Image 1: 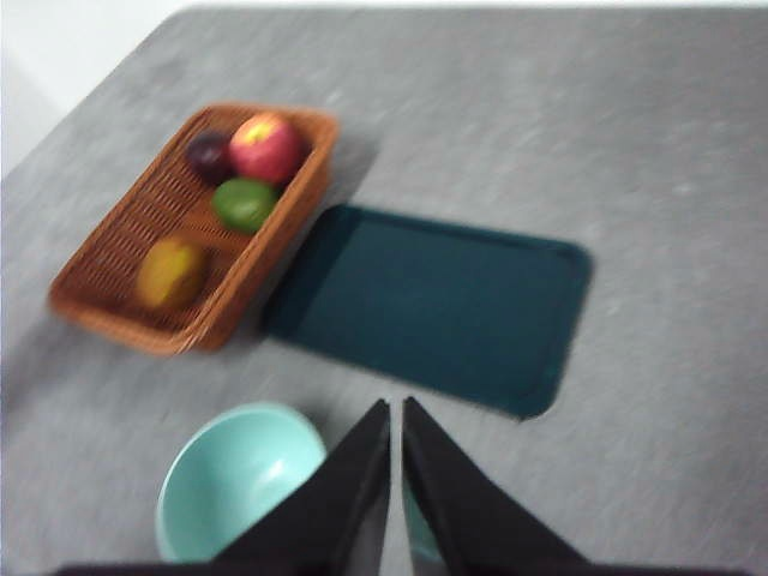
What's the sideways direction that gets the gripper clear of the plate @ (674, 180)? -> Left
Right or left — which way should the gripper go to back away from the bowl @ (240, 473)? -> Right
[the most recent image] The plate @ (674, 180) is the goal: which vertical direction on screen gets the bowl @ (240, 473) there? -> Up
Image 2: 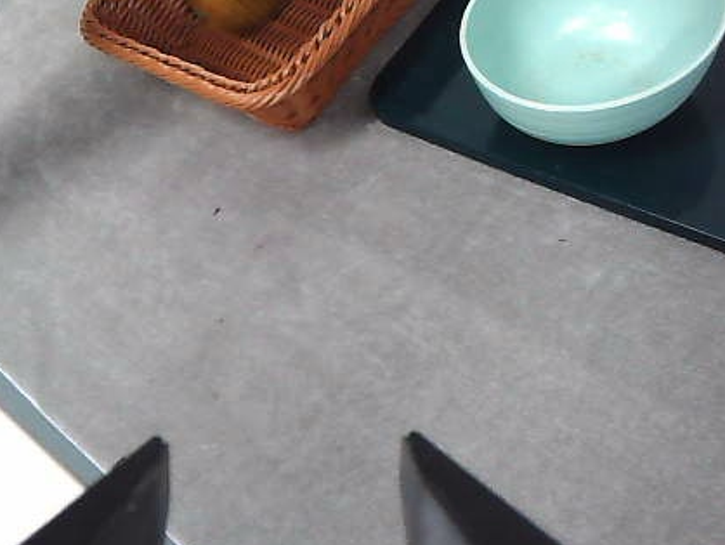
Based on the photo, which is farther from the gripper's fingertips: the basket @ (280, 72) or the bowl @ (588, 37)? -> The bowl
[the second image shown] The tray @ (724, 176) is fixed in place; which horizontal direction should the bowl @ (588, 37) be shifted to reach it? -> Right
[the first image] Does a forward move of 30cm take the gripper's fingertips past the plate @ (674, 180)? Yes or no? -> No
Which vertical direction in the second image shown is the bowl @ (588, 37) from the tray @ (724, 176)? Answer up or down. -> Up
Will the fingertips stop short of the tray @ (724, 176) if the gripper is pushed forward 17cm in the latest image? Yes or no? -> Yes
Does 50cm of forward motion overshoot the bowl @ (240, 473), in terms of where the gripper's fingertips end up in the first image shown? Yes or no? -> Yes
